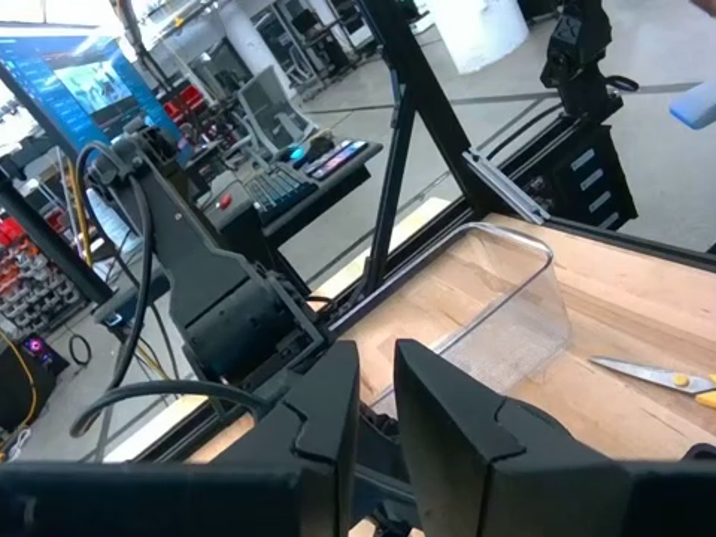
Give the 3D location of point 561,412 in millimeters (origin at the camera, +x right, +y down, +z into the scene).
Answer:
(177, 126, 428)

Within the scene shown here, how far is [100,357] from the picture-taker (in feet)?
13.782

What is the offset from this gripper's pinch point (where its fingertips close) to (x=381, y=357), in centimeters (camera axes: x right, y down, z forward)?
(2.5, 9.5, 51.8)

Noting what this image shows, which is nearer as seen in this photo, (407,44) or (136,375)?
(407,44)

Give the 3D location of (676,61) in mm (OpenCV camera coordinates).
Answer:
(1671, -1087, 2617)

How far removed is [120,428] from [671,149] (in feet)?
10.765

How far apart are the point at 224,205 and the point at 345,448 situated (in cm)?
117.7

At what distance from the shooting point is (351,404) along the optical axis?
2.98 inches

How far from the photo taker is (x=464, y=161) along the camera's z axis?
71.3cm

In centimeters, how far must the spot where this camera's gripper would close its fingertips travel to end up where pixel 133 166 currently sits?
33.9

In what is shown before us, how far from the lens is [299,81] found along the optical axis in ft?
16.566

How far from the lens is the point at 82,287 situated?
1.104 m

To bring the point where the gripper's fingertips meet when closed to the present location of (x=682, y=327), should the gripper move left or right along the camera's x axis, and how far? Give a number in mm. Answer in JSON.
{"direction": "right", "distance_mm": 276}

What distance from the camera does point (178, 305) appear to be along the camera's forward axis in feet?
1.030

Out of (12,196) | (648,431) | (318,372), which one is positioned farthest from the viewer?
(12,196)

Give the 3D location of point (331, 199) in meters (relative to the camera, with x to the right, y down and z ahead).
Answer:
(-0.064, -0.166, 1.161)

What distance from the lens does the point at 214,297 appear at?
31.1 centimetres

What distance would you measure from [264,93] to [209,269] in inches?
130.64

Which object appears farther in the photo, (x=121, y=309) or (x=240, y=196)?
(x=240, y=196)

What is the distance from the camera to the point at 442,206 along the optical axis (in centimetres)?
83.7

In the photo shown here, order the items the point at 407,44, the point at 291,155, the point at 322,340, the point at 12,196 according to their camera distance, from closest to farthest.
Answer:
the point at 322,340 < the point at 407,44 < the point at 12,196 < the point at 291,155

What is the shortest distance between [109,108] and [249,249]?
0.445 m

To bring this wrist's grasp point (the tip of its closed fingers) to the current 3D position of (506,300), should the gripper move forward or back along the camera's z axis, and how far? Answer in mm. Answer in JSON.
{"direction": "forward", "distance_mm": 329}

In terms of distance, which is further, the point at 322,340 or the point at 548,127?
the point at 548,127

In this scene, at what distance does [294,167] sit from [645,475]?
1397mm

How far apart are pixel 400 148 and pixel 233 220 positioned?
1.765 feet

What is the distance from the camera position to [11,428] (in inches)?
144.49
